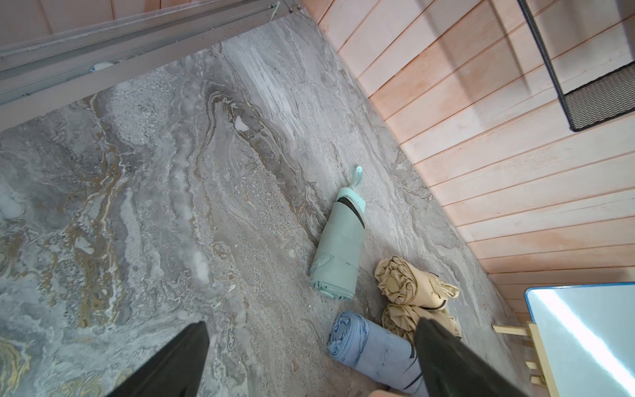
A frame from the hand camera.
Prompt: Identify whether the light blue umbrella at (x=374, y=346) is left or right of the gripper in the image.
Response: Right

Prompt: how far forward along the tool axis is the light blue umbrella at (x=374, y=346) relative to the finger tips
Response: 10.7 cm

